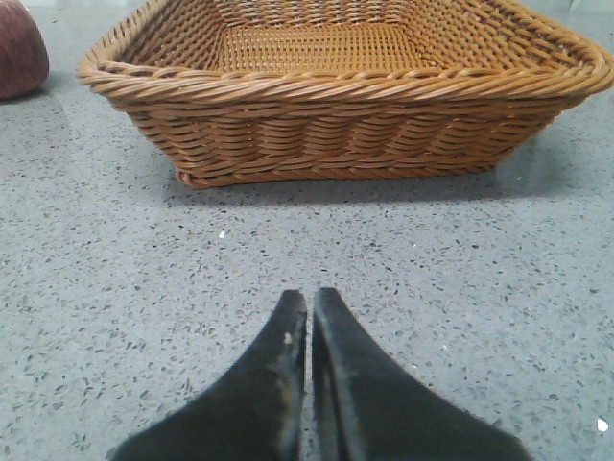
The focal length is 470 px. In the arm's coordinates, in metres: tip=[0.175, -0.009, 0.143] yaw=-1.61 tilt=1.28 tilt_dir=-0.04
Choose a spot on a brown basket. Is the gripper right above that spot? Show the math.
Brown basket: at (252, 90)
Where the gripper would land: (300, 430)
Gap right in the image ≈ -0.021 m
Gap up in the image ≈ 0.104 m
Image right, in the arm's axes = (cos(yaw), sin(yaw)) = (cos(-1.61), sin(-1.61)) = (-0.039, -0.999)
Image up, in the arm's axes = (-sin(yaw), cos(yaw)) = (0.999, -0.039)
Move = gap right × image right + gap up × image up = -0.021 × (-0.039, -0.999) + 0.104 × (0.999, -0.039) = (0.105, 0.017) m
Target = tip + move = (0.175, -0.009) + (0.105, 0.017) = (0.280, 0.008) m
Length of the move = √(0.105² + 0.017²) = 0.106 m
Lined up (within 0.02 m)? 0.106 ≥ 0.02, so no
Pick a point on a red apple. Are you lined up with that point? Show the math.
Red apple: at (24, 60)
Where the gripper would land: (300, 430)
Gap right in the image ≈ -0.193 m
Gap up in the image ≈ 0.256 m
Image right, in the arm's axes = (cos(yaw), sin(yaw)) = (cos(-1.61), sin(-1.61)) = (-0.039, -0.999)
Image up, in the arm's axes = (-sin(yaw), cos(yaw)) = (0.999, -0.039)
Move = gap right × image right + gap up × image up = -0.193 × (-0.039, -0.999) + 0.256 × (0.999, -0.039) = (0.263, 0.183) m
Target = tip + move = (0.175, -0.009) + (0.263, 0.183) = (0.438, 0.174) m
Length of the move = √(0.263² + 0.183²) = 0.320 m
Lined up (within 0.02 m)? 0.320 ≥ 0.02, so no
